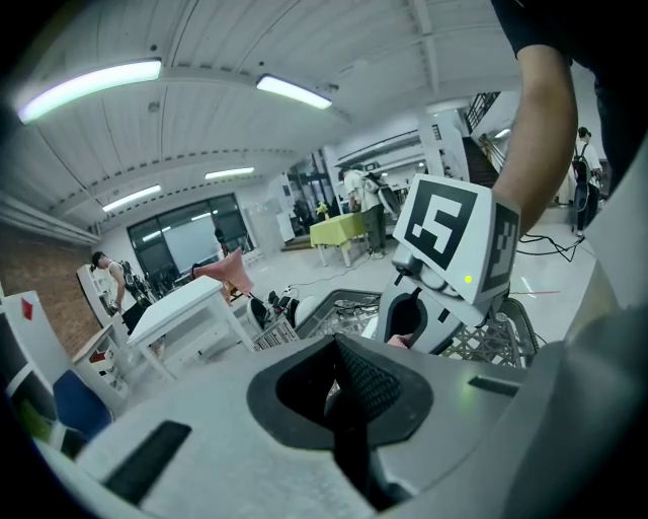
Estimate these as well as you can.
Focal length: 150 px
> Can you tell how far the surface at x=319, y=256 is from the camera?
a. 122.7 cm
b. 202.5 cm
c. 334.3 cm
c
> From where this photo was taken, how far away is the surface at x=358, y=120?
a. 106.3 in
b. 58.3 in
a
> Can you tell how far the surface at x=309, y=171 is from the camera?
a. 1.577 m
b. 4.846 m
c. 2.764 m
b
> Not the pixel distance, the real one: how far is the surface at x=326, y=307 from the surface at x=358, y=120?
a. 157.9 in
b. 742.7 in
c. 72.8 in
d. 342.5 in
a
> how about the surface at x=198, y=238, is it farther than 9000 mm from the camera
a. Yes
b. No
b
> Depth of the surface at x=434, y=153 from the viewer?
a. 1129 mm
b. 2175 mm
b
